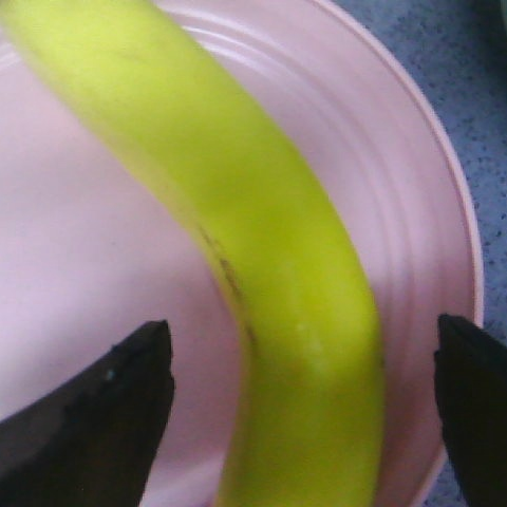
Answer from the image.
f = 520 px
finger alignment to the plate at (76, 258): left by 0.06 metres; up by 0.01 metres
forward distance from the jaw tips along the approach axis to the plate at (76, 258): 0.04 metres
